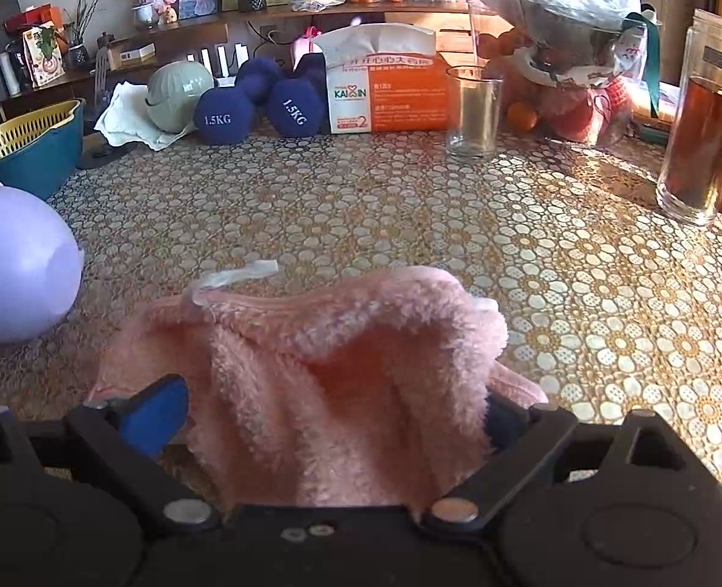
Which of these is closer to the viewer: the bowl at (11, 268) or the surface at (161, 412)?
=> Should be the surface at (161, 412).
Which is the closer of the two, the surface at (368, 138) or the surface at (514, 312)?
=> The surface at (514, 312), by the look of it.
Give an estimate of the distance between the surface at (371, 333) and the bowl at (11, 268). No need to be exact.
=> Just about 197 mm.
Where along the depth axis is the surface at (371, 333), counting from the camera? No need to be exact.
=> 130 mm from the camera.
